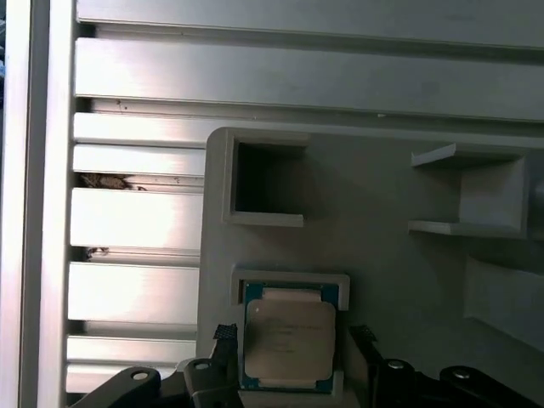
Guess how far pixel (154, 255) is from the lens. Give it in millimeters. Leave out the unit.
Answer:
180
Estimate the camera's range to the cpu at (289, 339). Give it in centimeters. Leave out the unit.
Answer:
16.0
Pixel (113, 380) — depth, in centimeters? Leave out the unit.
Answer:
9.8
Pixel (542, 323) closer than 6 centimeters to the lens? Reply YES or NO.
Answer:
NO.
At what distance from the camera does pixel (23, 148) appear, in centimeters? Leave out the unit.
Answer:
17.4
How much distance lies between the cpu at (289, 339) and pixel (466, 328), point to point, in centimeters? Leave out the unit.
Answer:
9.8
